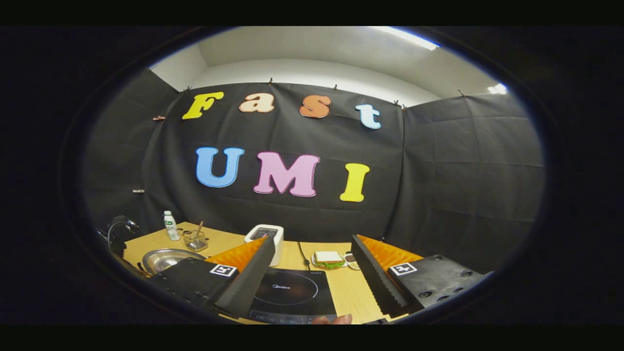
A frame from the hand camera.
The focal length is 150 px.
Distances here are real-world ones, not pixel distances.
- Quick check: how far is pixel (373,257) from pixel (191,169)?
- 1101 mm.
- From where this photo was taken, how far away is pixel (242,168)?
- 774 mm.
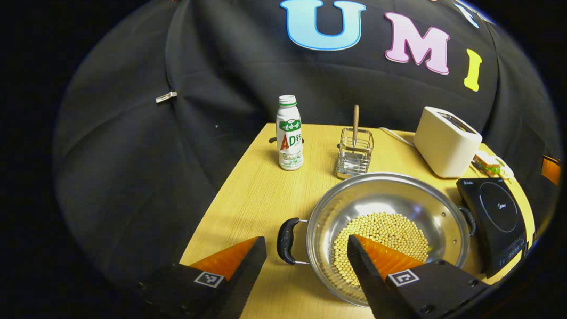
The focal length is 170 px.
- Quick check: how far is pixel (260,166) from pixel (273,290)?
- 337 mm.
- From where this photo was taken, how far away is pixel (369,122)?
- 702 mm.
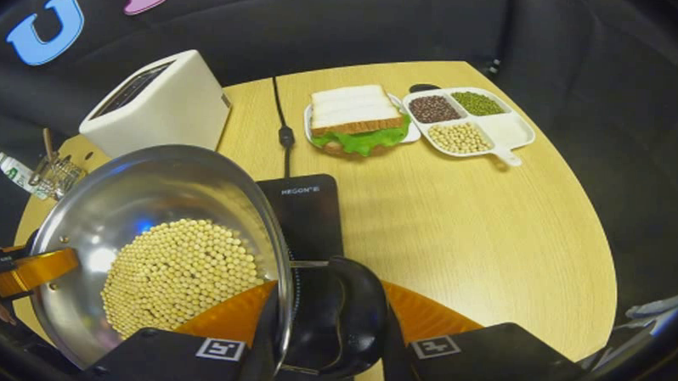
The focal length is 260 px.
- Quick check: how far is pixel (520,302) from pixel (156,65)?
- 547 mm.
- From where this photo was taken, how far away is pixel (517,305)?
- 163 mm.
